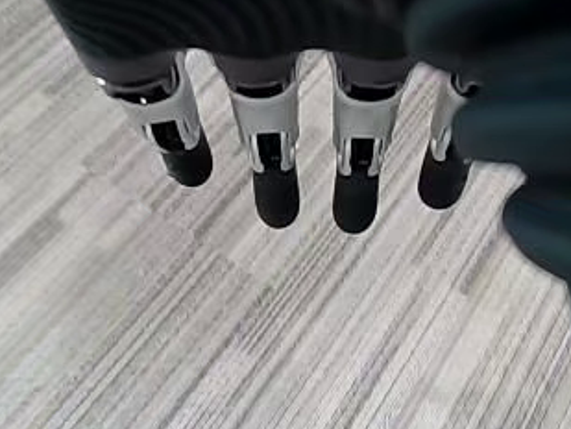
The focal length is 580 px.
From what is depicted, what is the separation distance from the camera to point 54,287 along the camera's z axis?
1.982 feet

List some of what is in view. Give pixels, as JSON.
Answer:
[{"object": "floor", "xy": [2, 372]}]

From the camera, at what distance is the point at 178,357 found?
0.57 m

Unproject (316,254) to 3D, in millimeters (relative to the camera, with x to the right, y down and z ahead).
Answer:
(35, 45, 637)

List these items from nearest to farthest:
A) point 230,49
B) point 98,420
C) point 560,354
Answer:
point 230,49
point 98,420
point 560,354

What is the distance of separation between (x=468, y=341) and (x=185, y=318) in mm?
299

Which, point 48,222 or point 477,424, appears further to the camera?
point 48,222

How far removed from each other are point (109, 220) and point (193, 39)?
1.941 feet

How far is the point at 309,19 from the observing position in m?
0.08

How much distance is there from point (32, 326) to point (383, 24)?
0.58 metres

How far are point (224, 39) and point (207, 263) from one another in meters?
0.56

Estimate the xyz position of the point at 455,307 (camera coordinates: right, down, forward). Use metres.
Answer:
(0.187, 0.102, 0.613)

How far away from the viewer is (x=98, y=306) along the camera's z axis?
59.6cm

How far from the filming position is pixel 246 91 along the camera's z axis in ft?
0.39

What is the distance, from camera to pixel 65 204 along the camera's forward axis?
2.141 feet

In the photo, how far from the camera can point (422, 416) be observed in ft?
1.81

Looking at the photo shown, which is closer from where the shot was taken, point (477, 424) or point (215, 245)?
point (477, 424)

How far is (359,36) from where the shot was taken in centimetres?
8.1
